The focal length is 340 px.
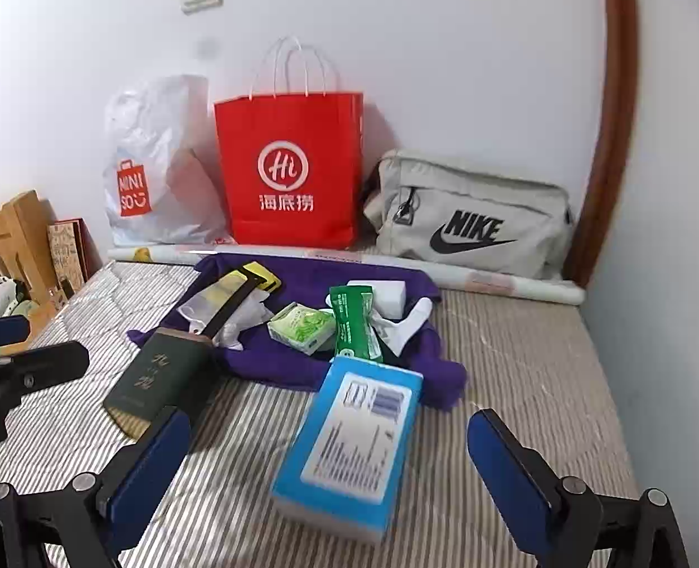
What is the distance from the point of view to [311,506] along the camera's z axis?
205 mm

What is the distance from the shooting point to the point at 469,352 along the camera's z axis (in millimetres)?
419

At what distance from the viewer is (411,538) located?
230 mm

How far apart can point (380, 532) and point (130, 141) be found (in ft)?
2.132

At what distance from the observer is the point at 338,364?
322 millimetres

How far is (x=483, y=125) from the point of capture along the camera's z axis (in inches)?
21.96

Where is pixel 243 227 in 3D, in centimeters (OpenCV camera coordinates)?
(-19.3, -10.7, 60.6)

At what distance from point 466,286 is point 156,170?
538 mm

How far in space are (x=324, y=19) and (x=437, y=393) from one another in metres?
0.618

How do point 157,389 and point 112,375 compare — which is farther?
point 112,375

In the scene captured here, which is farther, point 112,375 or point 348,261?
point 348,261

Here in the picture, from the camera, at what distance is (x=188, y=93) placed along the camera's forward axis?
1.540 feet

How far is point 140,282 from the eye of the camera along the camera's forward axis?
52.5 cm

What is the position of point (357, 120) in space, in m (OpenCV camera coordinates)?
(0.015, -0.262, 0.508)

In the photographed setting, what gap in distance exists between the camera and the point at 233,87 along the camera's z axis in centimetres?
56.0

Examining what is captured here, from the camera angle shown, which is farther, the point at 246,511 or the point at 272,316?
the point at 272,316

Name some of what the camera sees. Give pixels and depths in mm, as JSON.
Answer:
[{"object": "long green packet", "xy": [355, 325], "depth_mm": 396}, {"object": "blue tissue pack", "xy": [350, 447], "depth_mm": 246}, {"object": "pale green tissue pack", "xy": [302, 326], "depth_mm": 392}, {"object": "purple cloth", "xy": [289, 368], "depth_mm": 349}, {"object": "dark green box", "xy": [160, 380], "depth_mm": 284}]

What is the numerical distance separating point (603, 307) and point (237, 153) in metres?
0.755
